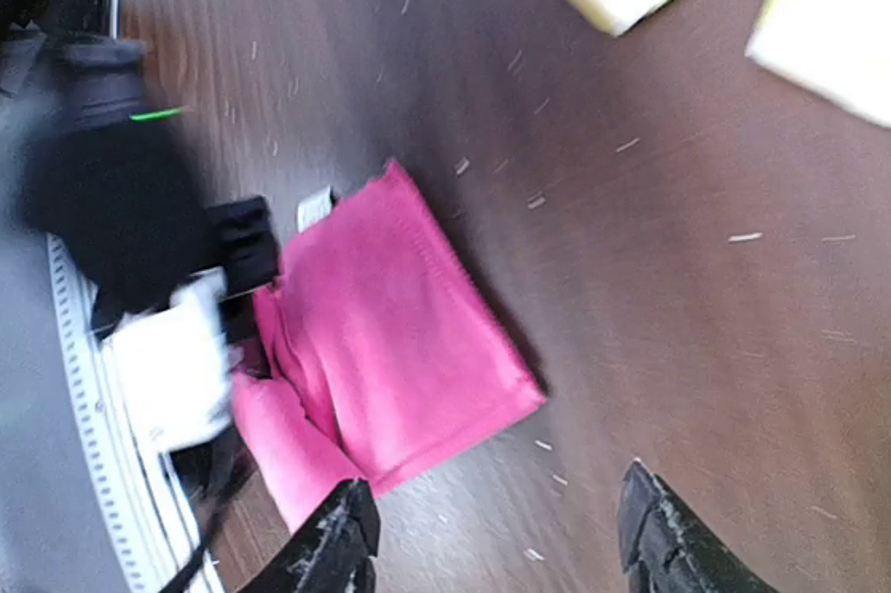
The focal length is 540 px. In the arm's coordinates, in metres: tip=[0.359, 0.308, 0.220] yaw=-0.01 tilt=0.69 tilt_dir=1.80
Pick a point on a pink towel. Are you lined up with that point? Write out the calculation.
Pink towel: at (396, 370)
Where the gripper would land if it went straight down: (568, 405)
Gap right in the image ≈ -0.094 m
Gap up in the image ≈ 0.020 m
Image right, in the arm's axes = (cos(yaw), sin(yaw)) = (cos(-0.01), sin(-0.01)) = (1.000, -0.010)
Image up, in the arm's axes = (-sin(yaw), cos(yaw)) = (0.010, 1.000)
Move = gap right × image right + gap up × image up = -0.094 × (1.000, -0.010) + 0.020 × (0.010, 1.000) = (-0.094, 0.021) m
New position = tip + move = (0.359, 0.308) + (-0.094, 0.021) = (0.265, 0.329) m
Length of the move = √((-0.094)² + 0.021²) = 0.096 m
Lined up (within 0.02 m)? 0.096 ≥ 0.02, so no
